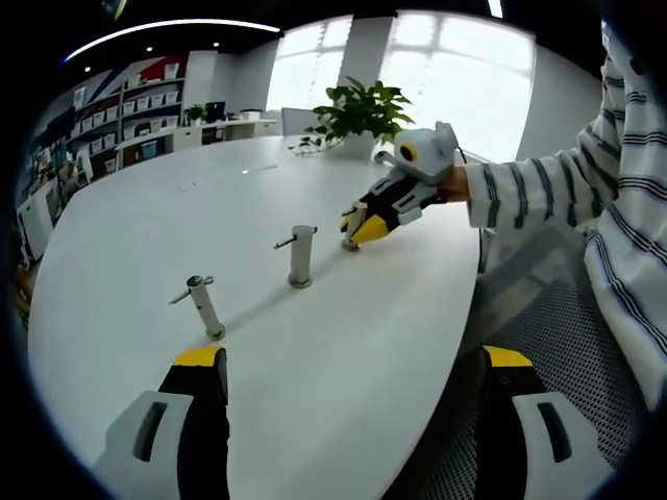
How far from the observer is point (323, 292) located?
0.757 ft

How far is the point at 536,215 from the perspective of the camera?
237 millimetres

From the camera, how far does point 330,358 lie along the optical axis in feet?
0.557

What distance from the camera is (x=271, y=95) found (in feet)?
10.535

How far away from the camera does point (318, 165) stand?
0.662m

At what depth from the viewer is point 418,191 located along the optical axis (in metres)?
0.276

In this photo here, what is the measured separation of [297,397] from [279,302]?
0.097m

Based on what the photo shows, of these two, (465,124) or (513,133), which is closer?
(513,133)

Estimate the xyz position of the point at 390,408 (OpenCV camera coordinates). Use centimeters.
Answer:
(3.3, 12.0, 13.9)

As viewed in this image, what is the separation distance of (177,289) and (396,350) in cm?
23.5

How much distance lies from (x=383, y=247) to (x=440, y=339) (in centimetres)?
16.2

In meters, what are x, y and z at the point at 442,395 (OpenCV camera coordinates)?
(0.092, 0.138, 0.170)

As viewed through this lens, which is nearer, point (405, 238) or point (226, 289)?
point (226, 289)

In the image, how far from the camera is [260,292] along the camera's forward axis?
212 mm

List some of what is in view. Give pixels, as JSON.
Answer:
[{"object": "striped sleeve", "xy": [542, 193]}]

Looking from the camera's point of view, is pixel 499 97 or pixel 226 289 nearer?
pixel 226 289

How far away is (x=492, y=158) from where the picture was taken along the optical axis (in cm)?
178.7

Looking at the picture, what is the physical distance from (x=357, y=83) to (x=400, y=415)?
1004mm
